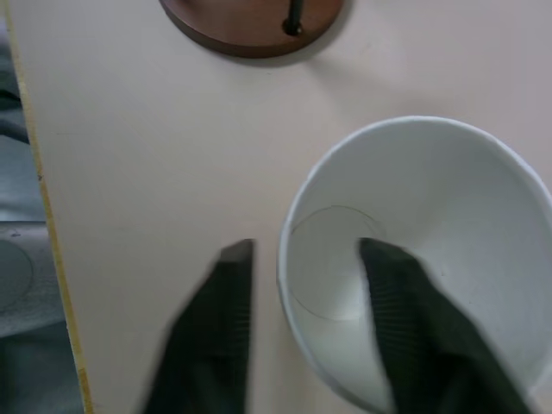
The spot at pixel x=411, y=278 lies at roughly 7.2 cm from the camera.
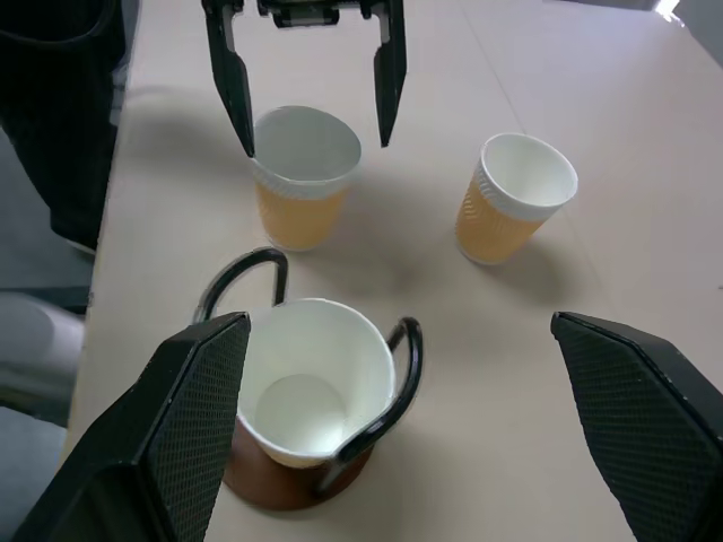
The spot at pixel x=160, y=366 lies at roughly 7.2 cm from the camera.
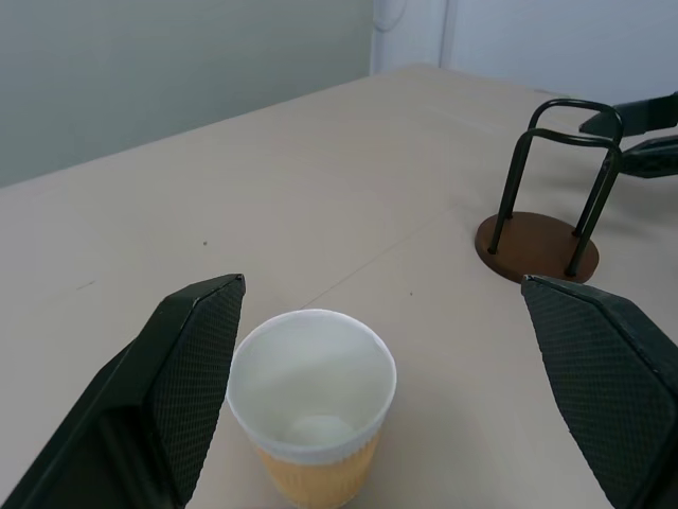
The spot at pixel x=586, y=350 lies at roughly 7.7 cm from the camera.
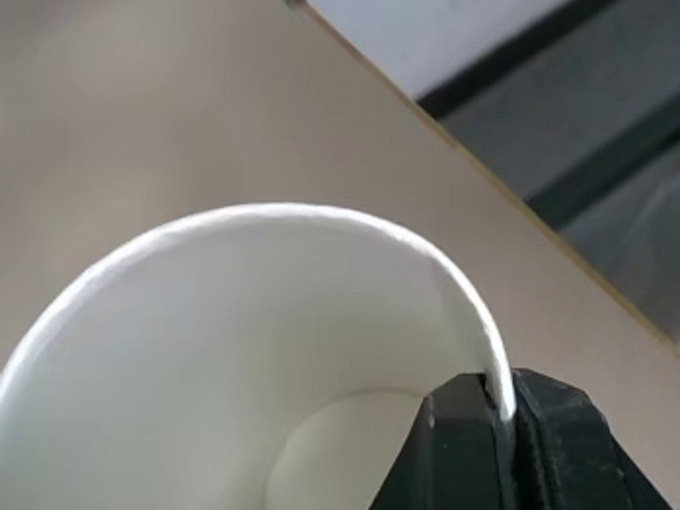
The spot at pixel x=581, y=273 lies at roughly 30.3 cm from the camera.
